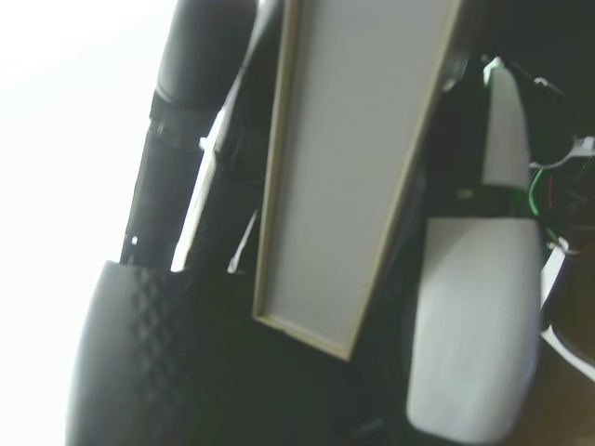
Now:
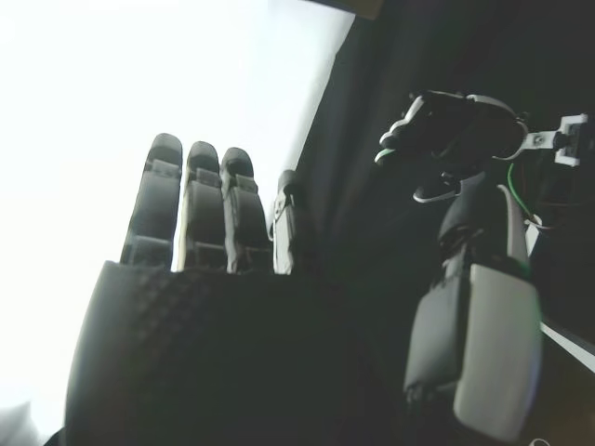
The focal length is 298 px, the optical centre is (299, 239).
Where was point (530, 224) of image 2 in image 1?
[554, 248]
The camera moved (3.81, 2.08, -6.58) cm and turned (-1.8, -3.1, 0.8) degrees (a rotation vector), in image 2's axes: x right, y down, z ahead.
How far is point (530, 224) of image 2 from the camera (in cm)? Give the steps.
Same point in image 1: (554, 248)
Lens distortion: too large to triangulate
Depth ≈ 52.7 cm
